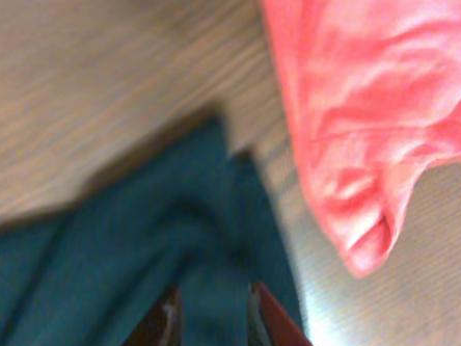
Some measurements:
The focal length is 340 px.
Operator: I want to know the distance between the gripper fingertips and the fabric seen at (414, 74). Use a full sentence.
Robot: From the end effector fingertips to the fabric seen at (414, 74) it is 17.0cm.
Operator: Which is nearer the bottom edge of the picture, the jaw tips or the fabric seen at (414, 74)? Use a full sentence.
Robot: The jaw tips are closer to the bottom edge than the fabric seen at (414, 74).
